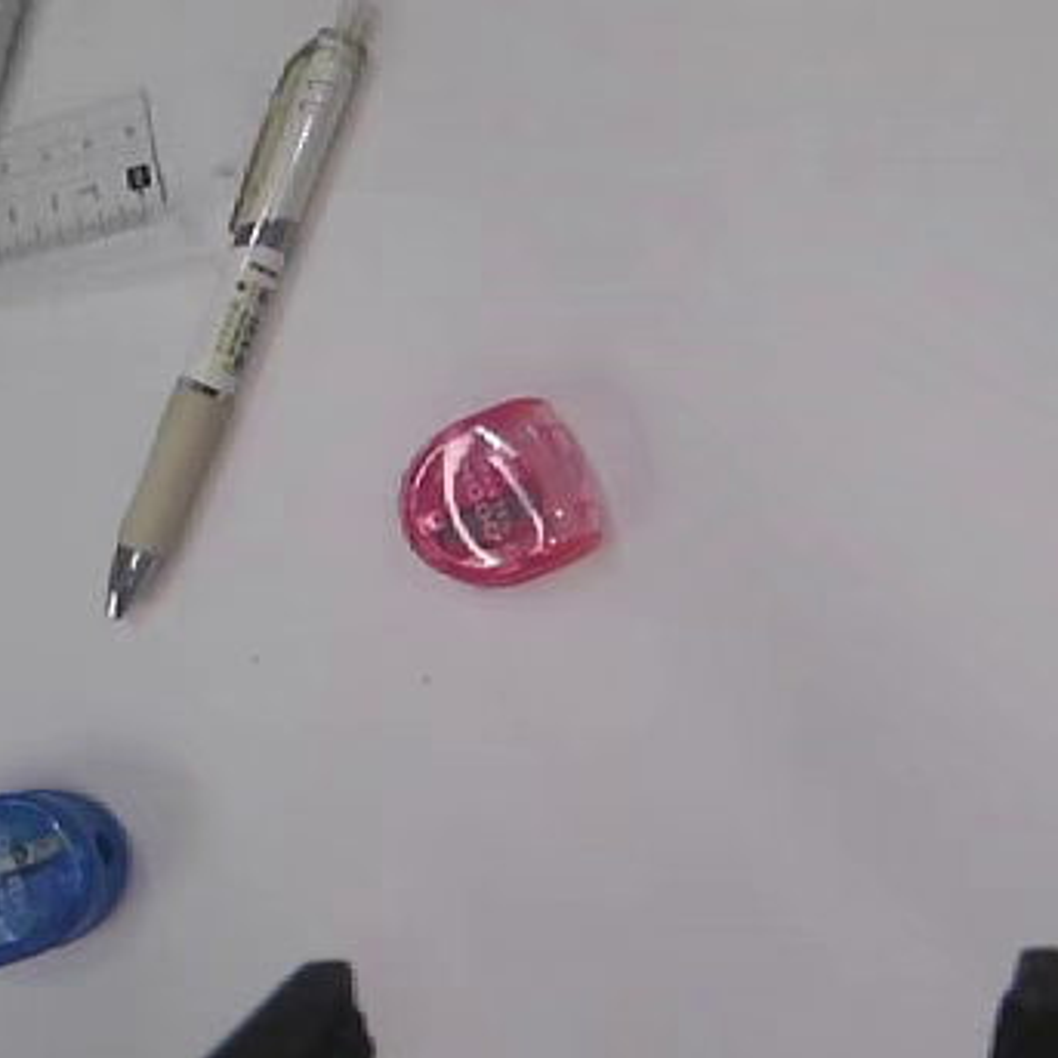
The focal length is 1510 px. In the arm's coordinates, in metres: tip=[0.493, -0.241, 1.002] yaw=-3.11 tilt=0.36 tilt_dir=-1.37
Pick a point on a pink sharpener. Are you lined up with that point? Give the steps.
Pink sharpener: at (507, 491)
Spot straight below the gripper: (713, 721)
Error right in the image ≈ -0.043 m
Error up in the image ≈ 0.051 m
Image right, in the arm's axes = (cos(yaw), sin(yaw)) = (cos(-3.11), sin(-3.11)) = (-1.000, -0.032)
Image up, in the arm's axes = (-sin(yaw), cos(yaw)) = (0.032, -1.000)
Move = error right × image right + error up × image up = -0.043 × (-1.000, -0.032) + 0.051 × (0.032, -1.000) = (0.045, -0.050) m
Target = tip + move = (0.493, -0.241) + (0.045, -0.050) = (0.538, -0.291) m
Length of the move = √(0.045² + (-0.050)²) = 0.067 m
Lined up (within 0.02 m)? 0.067 ≥ 0.02, so no
